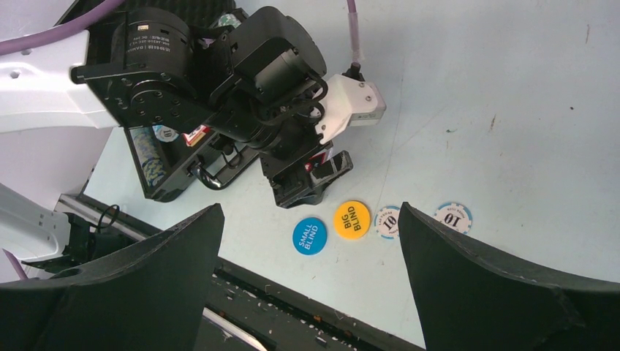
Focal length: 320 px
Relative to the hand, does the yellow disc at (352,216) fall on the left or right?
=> right
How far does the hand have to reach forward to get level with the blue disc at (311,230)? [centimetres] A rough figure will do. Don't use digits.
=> thirteen centimetres
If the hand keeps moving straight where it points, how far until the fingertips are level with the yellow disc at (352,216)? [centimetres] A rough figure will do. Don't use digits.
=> fourteen centimetres
